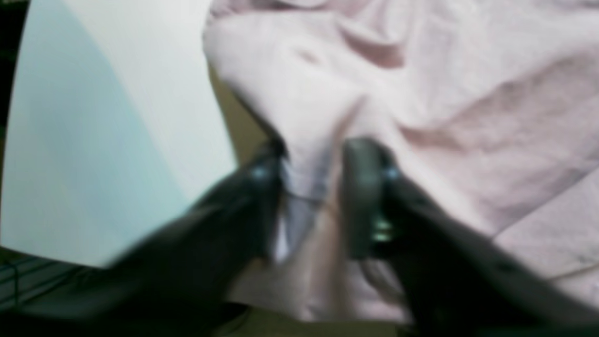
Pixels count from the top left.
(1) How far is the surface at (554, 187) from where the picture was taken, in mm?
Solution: 148
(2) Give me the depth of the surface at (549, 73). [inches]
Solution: 5.7
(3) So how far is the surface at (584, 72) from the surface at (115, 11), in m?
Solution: 0.288
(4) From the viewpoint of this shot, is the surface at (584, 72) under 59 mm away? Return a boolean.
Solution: false
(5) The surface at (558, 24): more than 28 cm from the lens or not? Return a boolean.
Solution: false
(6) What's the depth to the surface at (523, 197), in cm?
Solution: 15.0
